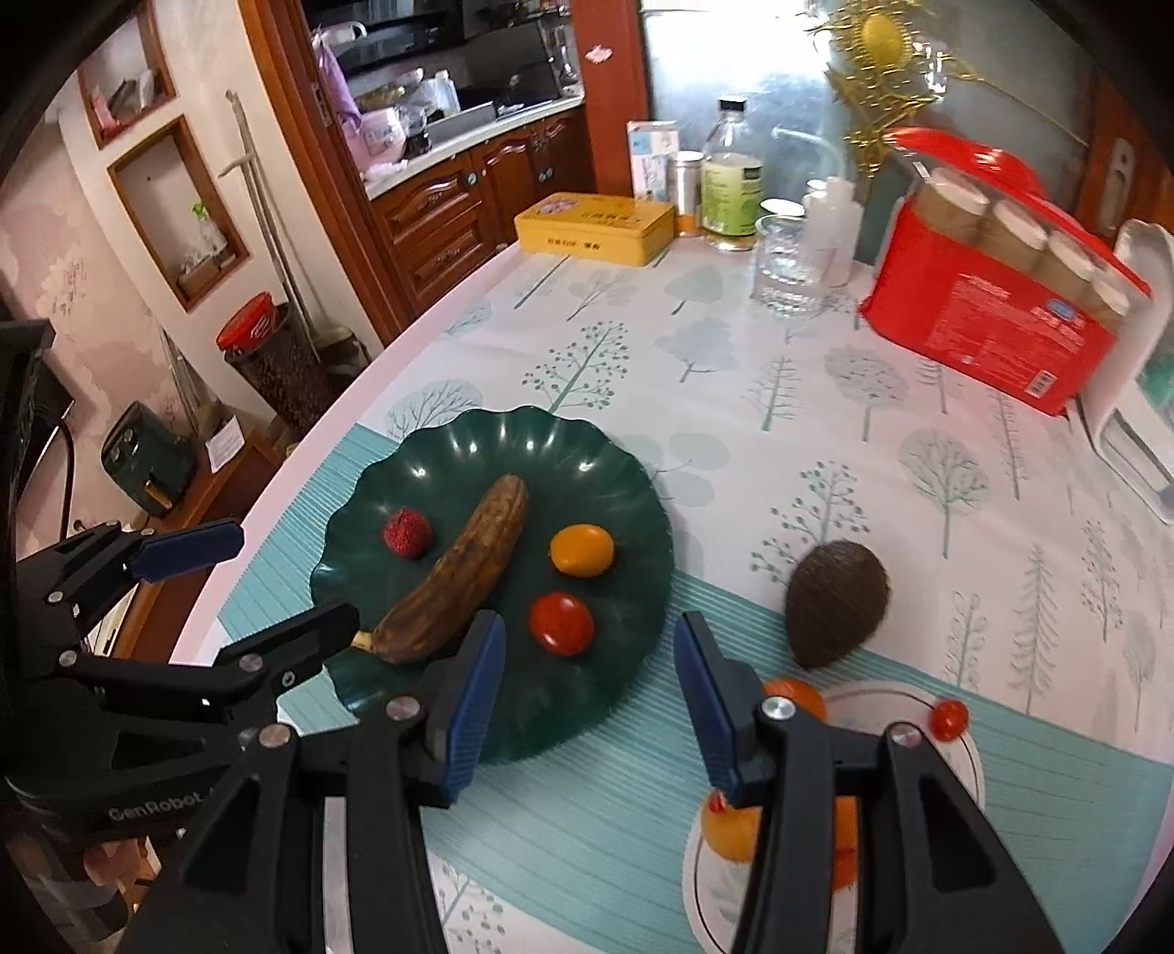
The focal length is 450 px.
If only a small saucer is free to put one down on, which would fit on it less easily, the orange-red tomato at pixel x=560, y=621 or the yellow box at pixel x=617, y=230?
=> the yellow box
When carrying the yellow box at pixel x=617, y=230 past obstacles, does the arm need more clearance than with the orange-red tomato at pixel x=560, y=621?
=> yes
